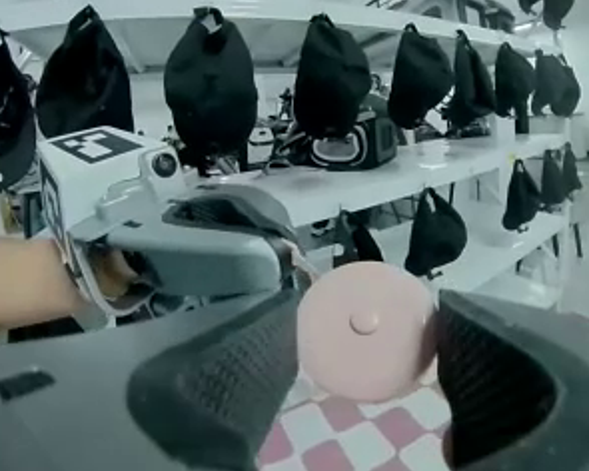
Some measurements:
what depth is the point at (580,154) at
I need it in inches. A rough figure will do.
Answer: 119 in or so.
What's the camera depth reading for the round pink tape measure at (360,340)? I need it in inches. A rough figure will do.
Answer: Maybe 5 in.
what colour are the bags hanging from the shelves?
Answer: the hanging bags are black.
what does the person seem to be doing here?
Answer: they seem to be using hand-held grippers to handle a small round object over a table.
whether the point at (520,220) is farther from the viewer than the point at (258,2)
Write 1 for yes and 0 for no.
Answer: 1
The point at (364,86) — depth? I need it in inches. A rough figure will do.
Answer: 19 in, roughly.
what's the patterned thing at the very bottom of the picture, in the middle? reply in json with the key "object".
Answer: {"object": "checkered cloth or mat"}
